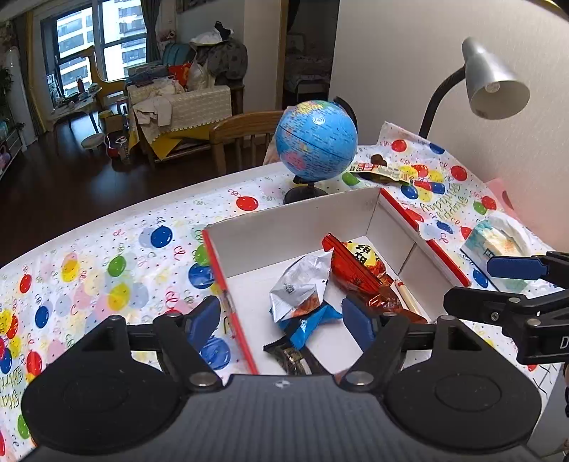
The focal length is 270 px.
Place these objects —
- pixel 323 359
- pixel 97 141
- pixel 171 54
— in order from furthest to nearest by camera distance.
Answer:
1. pixel 171 54
2. pixel 97 141
3. pixel 323 359

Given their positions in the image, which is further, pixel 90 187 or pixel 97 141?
pixel 97 141

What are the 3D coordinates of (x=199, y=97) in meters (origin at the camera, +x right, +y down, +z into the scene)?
(-0.574, -0.973, 1.619)

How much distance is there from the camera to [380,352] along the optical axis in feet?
0.233

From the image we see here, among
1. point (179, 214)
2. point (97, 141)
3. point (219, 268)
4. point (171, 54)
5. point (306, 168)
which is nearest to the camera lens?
point (219, 268)

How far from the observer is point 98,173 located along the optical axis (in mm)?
1941

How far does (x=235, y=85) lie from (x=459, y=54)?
1629mm

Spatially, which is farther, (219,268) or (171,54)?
(171,54)

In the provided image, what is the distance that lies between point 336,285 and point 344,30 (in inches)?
41.85

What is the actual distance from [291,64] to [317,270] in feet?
11.956

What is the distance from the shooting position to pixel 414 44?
64.1cm

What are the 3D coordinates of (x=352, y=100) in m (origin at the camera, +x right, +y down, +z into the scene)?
(0.304, -0.589, 1.009)

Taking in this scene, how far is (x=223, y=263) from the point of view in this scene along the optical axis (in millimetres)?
370

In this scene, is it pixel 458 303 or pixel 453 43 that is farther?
pixel 453 43

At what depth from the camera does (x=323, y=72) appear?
3.116 meters

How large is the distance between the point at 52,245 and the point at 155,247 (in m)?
0.266

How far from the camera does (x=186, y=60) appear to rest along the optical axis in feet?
7.260

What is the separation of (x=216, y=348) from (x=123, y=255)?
0.243m

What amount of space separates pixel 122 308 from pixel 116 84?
4432mm

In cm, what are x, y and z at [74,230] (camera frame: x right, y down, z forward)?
(-44.1, -1.4, 44.1)

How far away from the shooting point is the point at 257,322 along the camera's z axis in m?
0.346

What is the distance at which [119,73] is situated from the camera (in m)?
3.228

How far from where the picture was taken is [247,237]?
355 millimetres
